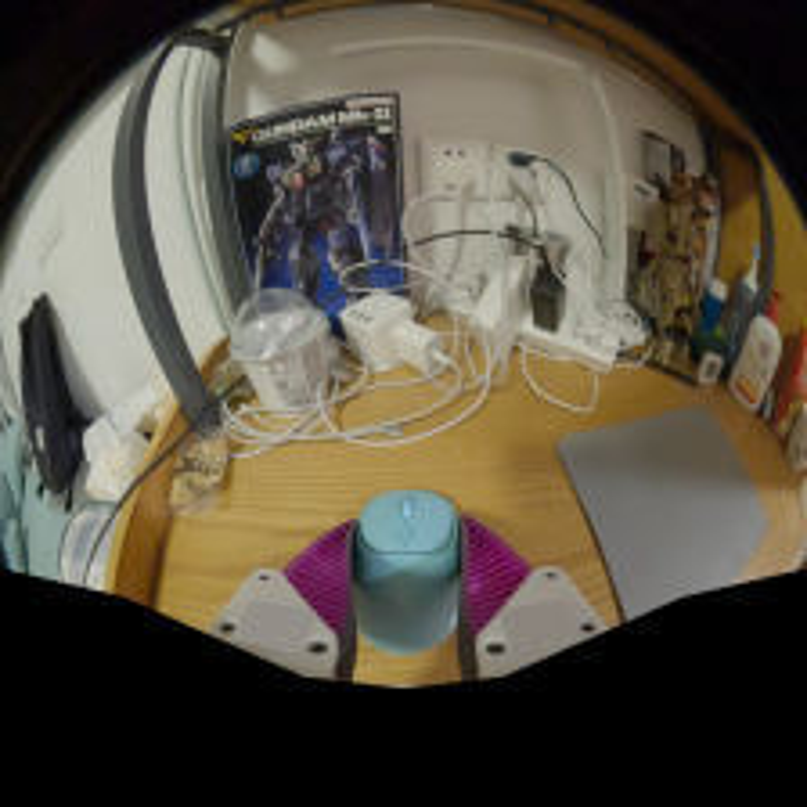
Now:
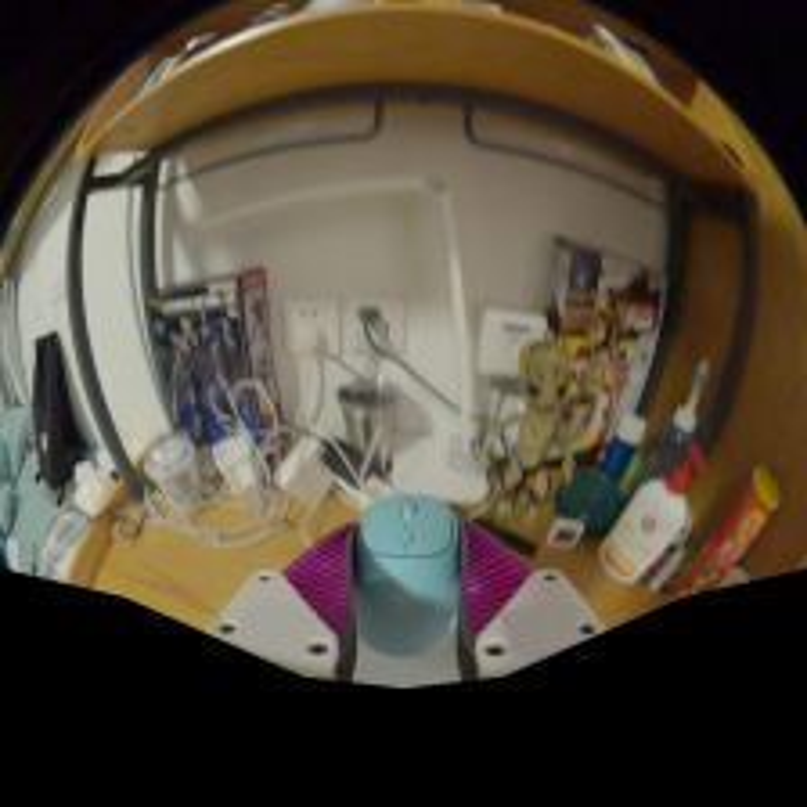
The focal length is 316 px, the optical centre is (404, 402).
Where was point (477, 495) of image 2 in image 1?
[640, 339]
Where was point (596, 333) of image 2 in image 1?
[689, 206]
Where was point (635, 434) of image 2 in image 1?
[722, 293]
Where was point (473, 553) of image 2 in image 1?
on the gripper
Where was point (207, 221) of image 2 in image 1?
[305, 69]
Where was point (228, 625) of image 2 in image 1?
on the gripper
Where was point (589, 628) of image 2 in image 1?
on the gripper
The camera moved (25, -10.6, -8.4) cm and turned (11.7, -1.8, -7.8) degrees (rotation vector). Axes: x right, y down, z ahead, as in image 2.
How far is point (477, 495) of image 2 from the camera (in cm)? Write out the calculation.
In image 1: (640, 339)
Lens distortion: too large to triangulate
Depth by eye ≈ 42.7 cm
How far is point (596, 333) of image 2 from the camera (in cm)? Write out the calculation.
In image 1: (689, 206)
Lens distortion: too large to triangulate
Depth by eye ≈ 36.8 cm
